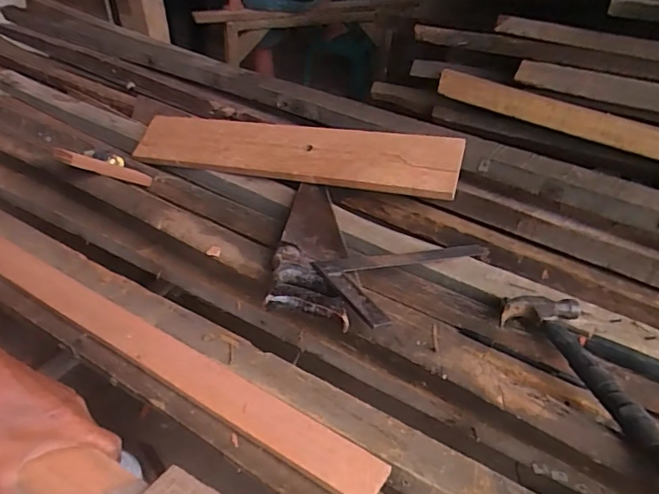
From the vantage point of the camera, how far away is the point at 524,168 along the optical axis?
28.50 inches

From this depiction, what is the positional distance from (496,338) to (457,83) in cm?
81.3

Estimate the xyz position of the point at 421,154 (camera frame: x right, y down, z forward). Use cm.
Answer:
(14.0, -14.0, 75.9)

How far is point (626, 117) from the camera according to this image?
40.51 inches

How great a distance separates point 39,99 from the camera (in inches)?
43.58

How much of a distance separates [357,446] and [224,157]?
0.55 metres

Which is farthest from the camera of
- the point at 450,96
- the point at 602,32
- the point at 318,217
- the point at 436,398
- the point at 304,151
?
the point at 450,96

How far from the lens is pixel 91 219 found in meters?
0.81

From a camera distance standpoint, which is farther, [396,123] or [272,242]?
[396,123]

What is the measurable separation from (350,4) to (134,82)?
1.30 metres

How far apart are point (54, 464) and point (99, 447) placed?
0.04 metres

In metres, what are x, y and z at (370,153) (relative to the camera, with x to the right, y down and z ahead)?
(0.066, -0.148, 0.788)

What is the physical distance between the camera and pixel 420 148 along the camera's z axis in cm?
76.6

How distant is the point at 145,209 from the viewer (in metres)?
0.71

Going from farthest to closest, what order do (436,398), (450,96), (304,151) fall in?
(450,96), (304,151), (436,398)

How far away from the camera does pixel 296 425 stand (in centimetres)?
50.7

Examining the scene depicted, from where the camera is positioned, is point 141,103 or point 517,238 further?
point 141,103

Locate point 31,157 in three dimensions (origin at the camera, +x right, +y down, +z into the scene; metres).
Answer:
(-0.507, -0.151, 0.822)

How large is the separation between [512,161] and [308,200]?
31.2cm

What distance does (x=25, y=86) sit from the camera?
1.15 m

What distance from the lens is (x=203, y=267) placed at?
712 mm

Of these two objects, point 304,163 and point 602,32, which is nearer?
point 304,163

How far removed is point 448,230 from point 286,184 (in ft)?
0.92
